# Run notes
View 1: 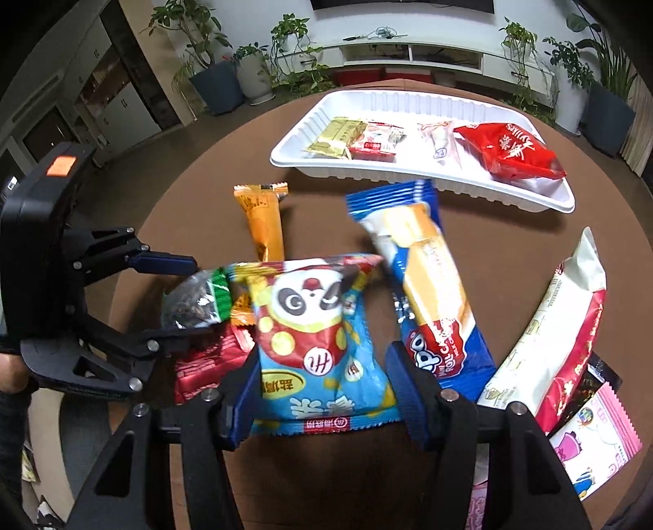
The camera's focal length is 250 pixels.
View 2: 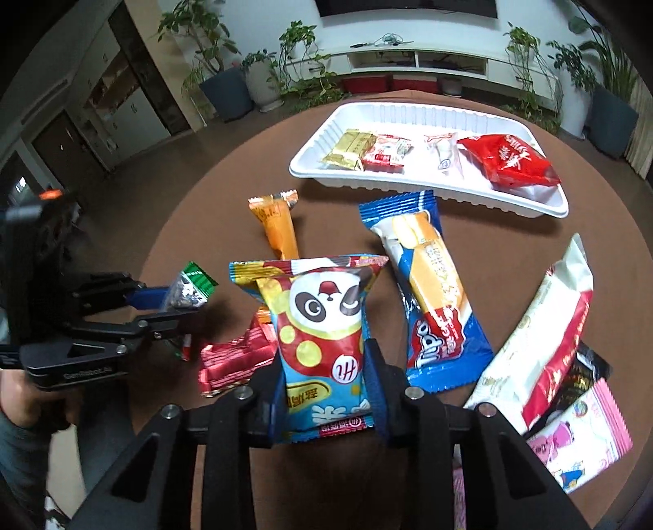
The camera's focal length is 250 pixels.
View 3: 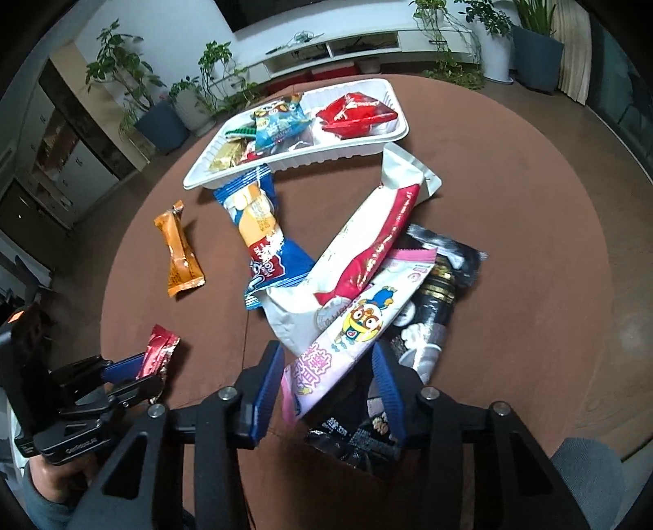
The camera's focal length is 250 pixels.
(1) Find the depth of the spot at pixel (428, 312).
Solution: 120mm.
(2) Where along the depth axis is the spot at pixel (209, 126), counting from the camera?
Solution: 1626mm.
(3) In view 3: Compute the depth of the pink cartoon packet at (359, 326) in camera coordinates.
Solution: 116mm.
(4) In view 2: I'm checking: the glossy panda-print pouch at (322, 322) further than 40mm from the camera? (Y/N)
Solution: Y.
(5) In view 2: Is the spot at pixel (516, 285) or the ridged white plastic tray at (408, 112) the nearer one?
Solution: The spot at pixel (516, 285).
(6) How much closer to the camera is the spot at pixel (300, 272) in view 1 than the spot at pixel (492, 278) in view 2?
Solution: 40mm.
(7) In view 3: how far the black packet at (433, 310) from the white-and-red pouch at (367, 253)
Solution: 45mm.
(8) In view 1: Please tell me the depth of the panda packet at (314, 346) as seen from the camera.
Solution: 100mm.
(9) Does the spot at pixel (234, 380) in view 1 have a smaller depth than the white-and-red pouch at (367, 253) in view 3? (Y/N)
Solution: Y.
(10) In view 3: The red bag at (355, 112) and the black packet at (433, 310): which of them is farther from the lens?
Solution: The red bag.
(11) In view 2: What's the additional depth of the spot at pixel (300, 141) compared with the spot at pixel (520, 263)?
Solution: 151mm.
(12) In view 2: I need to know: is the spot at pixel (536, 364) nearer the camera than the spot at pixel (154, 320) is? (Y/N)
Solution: Y.
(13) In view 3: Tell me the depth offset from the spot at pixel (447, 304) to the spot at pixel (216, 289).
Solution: 78mm.
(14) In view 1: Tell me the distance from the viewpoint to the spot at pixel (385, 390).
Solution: 106mm.
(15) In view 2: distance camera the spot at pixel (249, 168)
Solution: 294mm.
